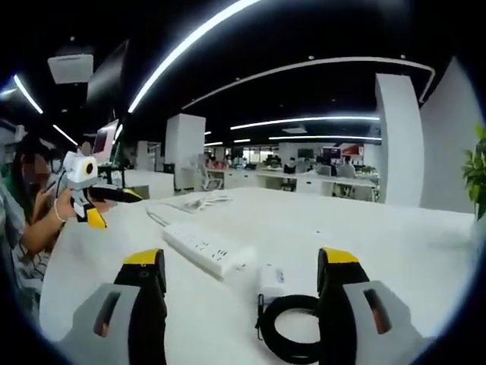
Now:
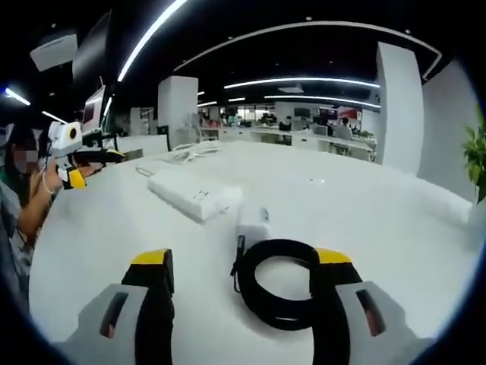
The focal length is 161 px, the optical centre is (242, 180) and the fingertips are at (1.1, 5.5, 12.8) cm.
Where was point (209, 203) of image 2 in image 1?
[228, 262]
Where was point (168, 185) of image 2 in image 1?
[186, 241]
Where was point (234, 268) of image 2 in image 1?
[257, 323]
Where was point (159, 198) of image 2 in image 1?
[177, 252]
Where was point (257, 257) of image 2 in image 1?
[276, 311]
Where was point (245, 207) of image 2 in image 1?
[262, 270]
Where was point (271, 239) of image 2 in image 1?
[286, 296]
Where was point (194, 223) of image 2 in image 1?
[213, 279]
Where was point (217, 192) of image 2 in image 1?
[234, 253]
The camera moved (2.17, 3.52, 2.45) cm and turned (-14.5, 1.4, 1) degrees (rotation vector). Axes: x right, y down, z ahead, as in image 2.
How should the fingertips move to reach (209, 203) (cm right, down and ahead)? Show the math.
In image 1: (228, 262)
Lens distortion: small
Without the rotation = (228, 262) rotated by (14.5, -1.4, -1) degrees = (226, 216)
Disparity in x = 226 - 209 = 17 px
Pixels from centre = 226 - 242 = -16 px
Depth = (focal length * move right - pixels from centre * move ahead) / disparity = (161 * 2.17 - (-16) * 2.45) / 17 = (349.37 - (-39.2)) / 17 = 388.57 / 17 = 22.9 cm
Right of the camera = (x - centre x) * depth / focal length = (209 - 242) * 22.9 / 161 = -4.7 cm
Down from the camera = (y - centre y) * depth / focal length = (203 - 180) * 22.9 / 161 = 3.3 cm
From the fingertips = (right, down, depth) - fingertips = (-4.7, 3.3, 22.9) - (1.1, 5.5, 12.8) = (-5.8, -2.2, 10.1) cm
Is that point where the fingertips would close? no
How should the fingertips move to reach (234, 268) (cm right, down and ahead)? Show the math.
In image 1: (257, 323)
Lens distortion: too large to triangulate
Estimated depth ≈ 12.2 cm
Right of the camera ≈ -0.7 cm
Down from the camera ≈ 7.5 cm
From the fingertips = (right, down, depth) - fingertips = (-0.7, 7.5, 12.2) - (1.1, 5.5, 12.8) = (-1.8, 2.0, -0.6) cm
Is that point where the fingertips would close? no
